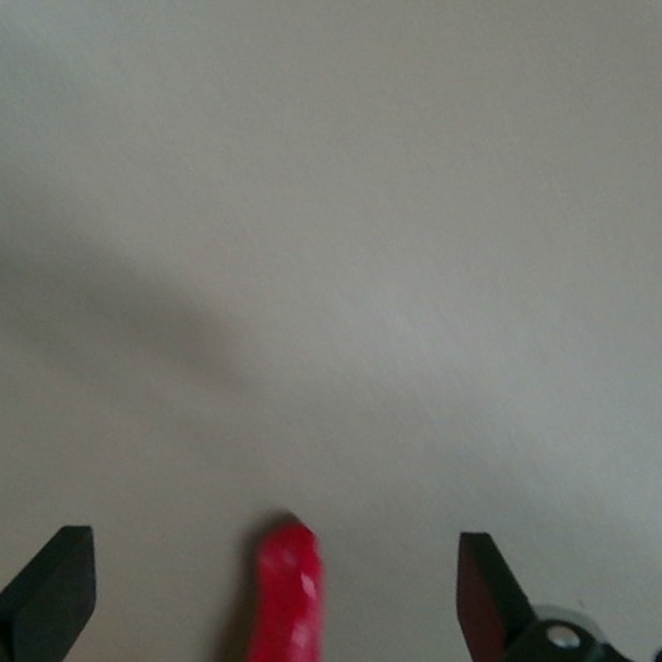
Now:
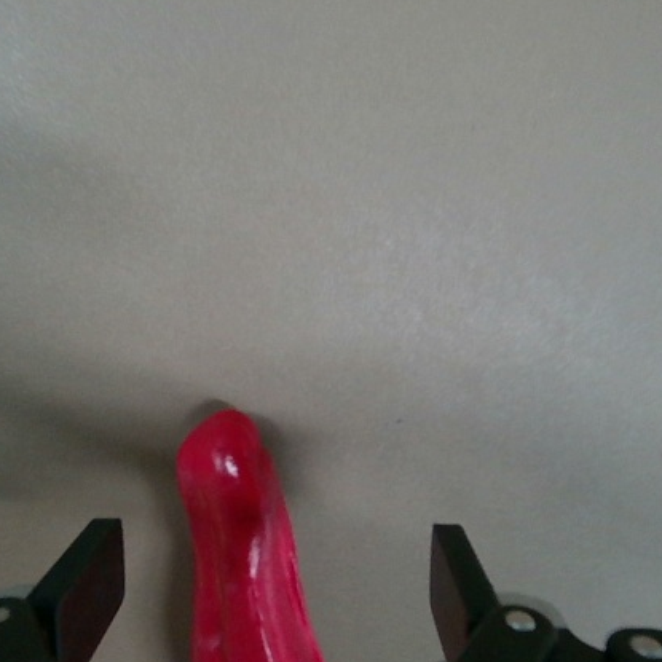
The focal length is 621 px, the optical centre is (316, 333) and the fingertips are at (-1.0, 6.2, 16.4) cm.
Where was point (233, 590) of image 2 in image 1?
[278, 647]
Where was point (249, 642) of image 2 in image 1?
out of view
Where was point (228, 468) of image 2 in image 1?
[292, 562]
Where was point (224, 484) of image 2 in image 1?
[287, 572]
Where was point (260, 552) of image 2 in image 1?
[302, 625]
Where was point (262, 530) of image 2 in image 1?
[306, 609]
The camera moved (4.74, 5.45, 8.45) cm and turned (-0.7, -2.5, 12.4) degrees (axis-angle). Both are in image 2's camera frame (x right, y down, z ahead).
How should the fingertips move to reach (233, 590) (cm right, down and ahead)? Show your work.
Same point in image 1: (278, 647)
Lens distortion: small
With the camera's turn undone = (278, 647) rotated by (0.7, 2.5, -12.4) degrees = (372, 636)
Disparity in x = 372 - 233 = 139 px
Pixels from centre = 372 - 316 = 56 px
Depth = (focal length * move right - pixels from centre * move ahead) / disparity = (621 * 4.74 - 56 * 8.45) / 139 = (2943.54 - 473.2) / 139 = 2470.34 / 139 = 17.8 cm
Right of the camera = (x - centre x) * depth / focal length = (233 - 316) * 17.8 / 621 = -2.4 cm
Down from the camera = (y - centre y) * depth / focal length = (590 - 333) * 17.8 / 621 = 7.4 cm
From the fingertips = (right, down, depth) - fingertips = (-2.4, 7.4, 17.8) - (-1.0, 6.2, 16.4) = (-1.4, 1.2, 1.4) cm
Between the fingers? maybe
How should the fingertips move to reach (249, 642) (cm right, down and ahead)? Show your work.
Same point in image 1: out of view, so can't triangulate
Depth by eye ~ 17.3 cm
Right of the camera = (x - centre x) * depth / focal length = (249 - 316) * 17.3 / 621 = -1.9 cm
Down from the camera = (y - centre y) * depth / focal length = (642 - 333) * 17.3 / 621 = 8.6 cm
From the fingertips = (right, down, depth) - fingertips = (-1.9, 8.6, 17.3) - (-1.0, 6.2, 16.4) = (-0.9, 2.4, 0.9) cm
Between the fingers? no
